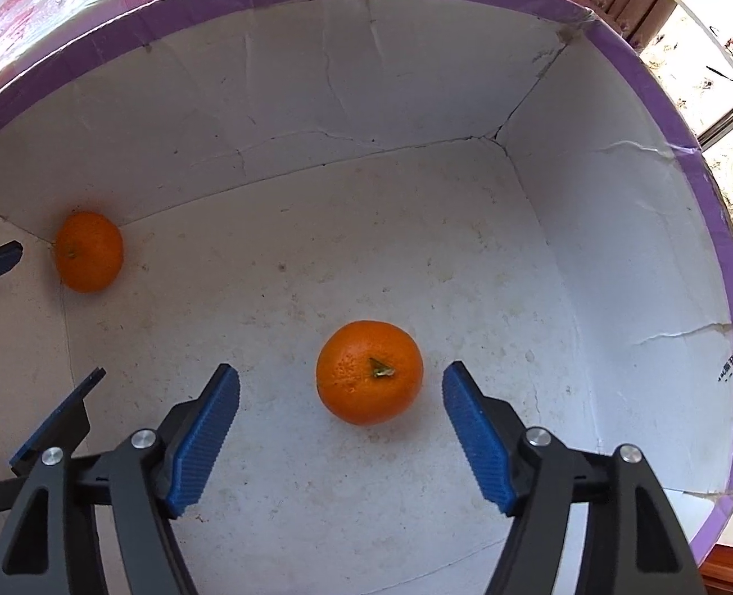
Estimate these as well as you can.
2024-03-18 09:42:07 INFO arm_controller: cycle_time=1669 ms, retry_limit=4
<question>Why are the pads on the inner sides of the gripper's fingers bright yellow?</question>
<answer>The pads on the gripper's fingers are blue, not yellow.</answer>
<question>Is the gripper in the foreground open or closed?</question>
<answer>It is open.</answer>
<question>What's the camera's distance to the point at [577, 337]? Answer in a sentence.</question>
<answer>In camera coordinates, the point at [577, 337] has a depth of 18.1 cm.</answer>
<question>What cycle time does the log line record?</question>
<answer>1669 ms</answer>
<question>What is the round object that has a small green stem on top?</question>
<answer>It is an orange citrus fruit, such as a mandarin.</answer>
